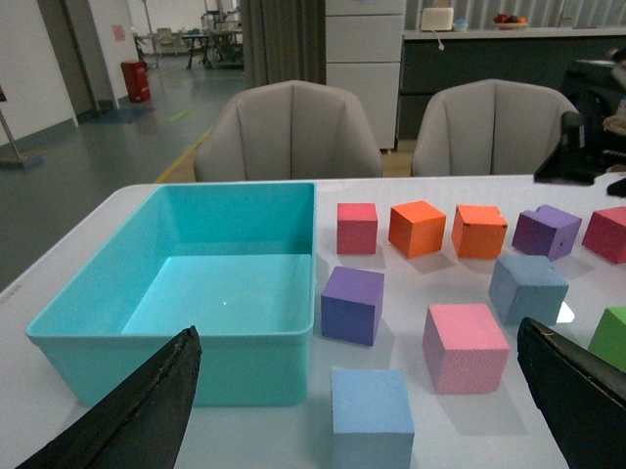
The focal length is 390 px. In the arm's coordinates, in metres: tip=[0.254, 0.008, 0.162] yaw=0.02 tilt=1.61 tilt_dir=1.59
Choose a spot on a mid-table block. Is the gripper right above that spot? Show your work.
Mid-table block: pixel (527, 285)
Spot straight below the gripper: below the picture
Offset right in the picture ≈ 0.230 m
Offset up in the picture ≈ 0.270 m
Picture right, in the arm's axes = (cos(yaw), sin(yaw)) = (cos(0.02), sin(0.02)) = (1.000, 0.020)
Picture up, in the arm's axes = (-sin(yaw), cos(yaw)) = (-0.020, 1.000)
Move = offset right × picture right + offset up × picture up = 0.230 × (1.000, 0.020) + 0.270 × (-0.020, 1.000) = (0.225, 0.275) m
New position = tip + move = (0.254, 0.008) + (0.225, 0.275) = (0.479, 0.283) m
Distance to move = √(0.225² + 0.275²) = 0.355 m
Lined up (within 0.02 m)? 0.355 ≥ 0.02, so no
